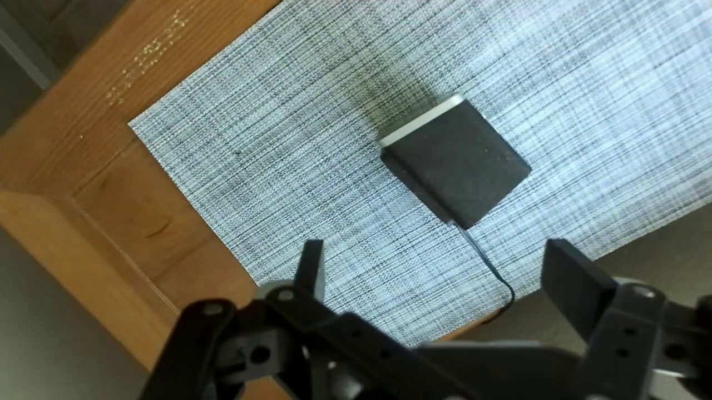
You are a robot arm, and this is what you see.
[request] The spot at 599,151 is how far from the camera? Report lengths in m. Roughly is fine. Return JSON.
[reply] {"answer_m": 0.35}
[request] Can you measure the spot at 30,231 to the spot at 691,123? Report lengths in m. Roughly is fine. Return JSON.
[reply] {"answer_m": 0.62}
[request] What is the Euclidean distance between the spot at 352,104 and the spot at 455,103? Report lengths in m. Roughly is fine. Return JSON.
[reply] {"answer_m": 0.10}
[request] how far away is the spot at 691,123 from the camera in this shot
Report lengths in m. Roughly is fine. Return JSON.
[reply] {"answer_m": 0.34}
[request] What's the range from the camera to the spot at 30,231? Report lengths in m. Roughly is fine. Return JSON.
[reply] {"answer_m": 0.42}
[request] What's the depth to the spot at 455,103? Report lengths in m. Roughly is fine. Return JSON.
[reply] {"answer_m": 0.29}
